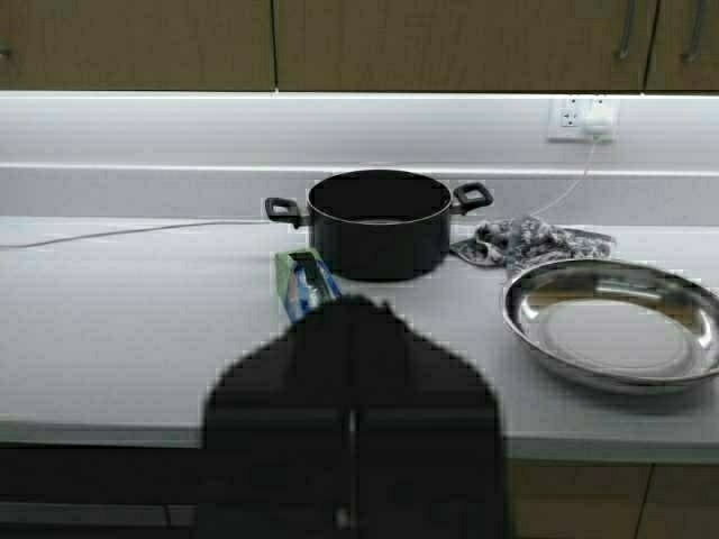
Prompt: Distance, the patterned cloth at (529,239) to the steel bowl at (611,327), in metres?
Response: 0.205 metres.

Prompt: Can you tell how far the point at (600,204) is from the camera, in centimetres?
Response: 123.2 centimetres.

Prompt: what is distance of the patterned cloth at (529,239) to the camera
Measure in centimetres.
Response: 111.3 centimetres.

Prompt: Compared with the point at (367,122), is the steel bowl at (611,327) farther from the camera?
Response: No.

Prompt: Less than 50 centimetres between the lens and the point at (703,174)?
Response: No.

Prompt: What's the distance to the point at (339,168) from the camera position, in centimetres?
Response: 124.2 centimetres.

